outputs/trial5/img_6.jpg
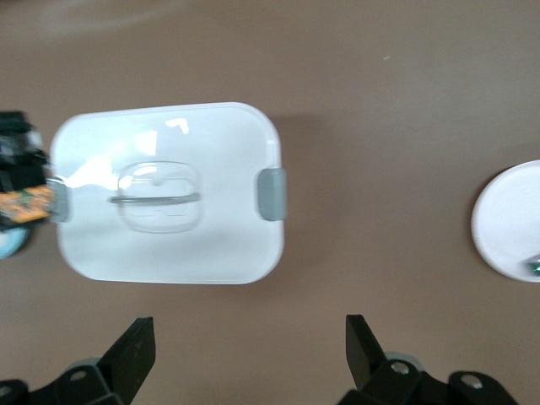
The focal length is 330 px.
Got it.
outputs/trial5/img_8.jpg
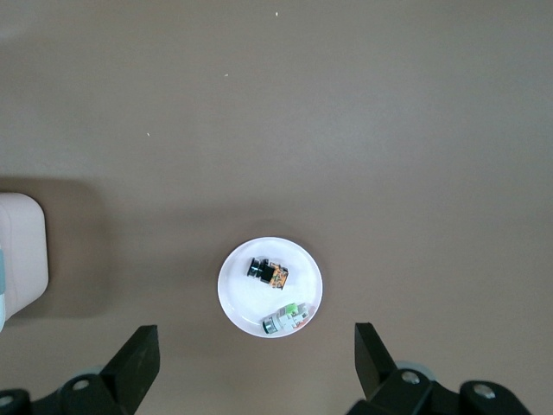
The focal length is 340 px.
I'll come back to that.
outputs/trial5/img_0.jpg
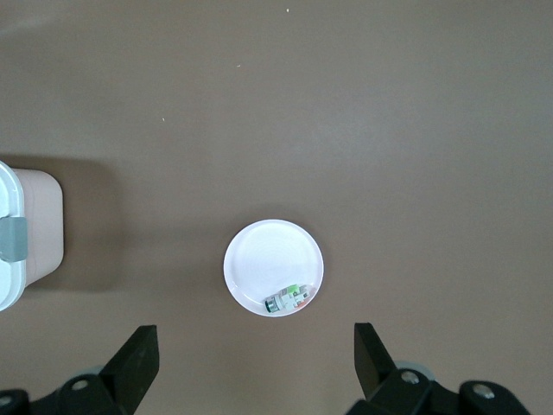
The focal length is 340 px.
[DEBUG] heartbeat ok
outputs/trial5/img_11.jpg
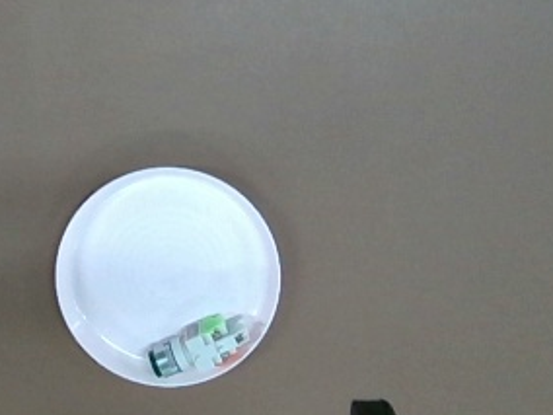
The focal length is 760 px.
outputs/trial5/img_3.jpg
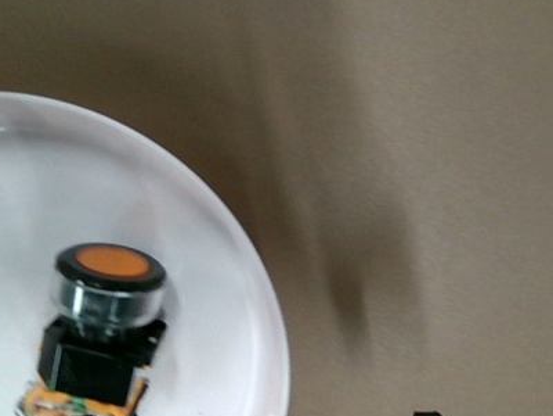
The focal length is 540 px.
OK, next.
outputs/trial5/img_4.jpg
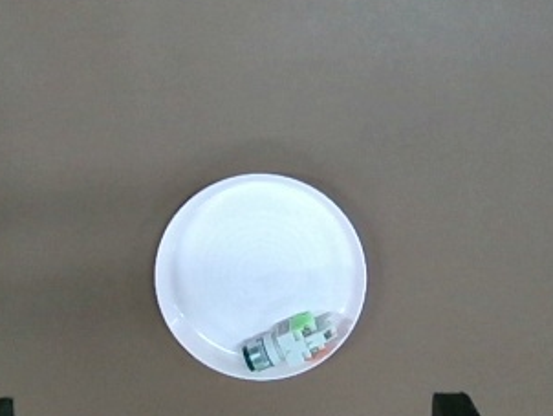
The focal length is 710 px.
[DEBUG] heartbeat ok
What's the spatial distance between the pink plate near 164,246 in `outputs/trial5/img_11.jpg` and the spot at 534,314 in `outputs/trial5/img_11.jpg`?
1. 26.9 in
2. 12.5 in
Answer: 2.
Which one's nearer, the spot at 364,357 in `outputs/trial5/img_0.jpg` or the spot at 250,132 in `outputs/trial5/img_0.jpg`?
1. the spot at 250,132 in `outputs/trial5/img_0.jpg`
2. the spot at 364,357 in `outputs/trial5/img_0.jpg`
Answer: 2.
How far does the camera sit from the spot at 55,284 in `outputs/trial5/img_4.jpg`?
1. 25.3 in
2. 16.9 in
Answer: 1.
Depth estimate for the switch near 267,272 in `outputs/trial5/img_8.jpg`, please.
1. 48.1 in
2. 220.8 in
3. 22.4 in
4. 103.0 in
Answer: 3.
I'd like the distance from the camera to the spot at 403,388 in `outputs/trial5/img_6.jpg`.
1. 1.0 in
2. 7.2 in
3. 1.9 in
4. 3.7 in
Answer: 4.
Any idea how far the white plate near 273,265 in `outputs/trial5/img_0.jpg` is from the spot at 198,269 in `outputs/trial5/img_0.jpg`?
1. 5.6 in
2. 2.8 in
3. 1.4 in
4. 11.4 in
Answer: 1.
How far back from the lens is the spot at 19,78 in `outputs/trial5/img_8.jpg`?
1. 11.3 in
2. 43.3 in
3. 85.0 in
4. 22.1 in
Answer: 4.
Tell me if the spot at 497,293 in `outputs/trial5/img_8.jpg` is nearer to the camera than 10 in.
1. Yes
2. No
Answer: 2.
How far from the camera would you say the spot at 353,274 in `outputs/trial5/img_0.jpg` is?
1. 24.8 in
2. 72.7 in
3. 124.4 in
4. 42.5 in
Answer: 1.
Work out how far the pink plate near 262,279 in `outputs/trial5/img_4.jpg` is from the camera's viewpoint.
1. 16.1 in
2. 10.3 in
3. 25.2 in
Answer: 3.
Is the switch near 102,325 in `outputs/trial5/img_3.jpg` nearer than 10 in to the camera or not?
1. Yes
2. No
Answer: 1.
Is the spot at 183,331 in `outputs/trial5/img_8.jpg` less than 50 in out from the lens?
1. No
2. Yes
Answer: 2.
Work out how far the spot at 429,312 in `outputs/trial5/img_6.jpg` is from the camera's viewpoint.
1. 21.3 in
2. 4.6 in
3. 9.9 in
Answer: 1.
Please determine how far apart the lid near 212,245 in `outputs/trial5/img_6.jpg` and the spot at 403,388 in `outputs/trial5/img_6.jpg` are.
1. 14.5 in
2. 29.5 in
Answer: 1.
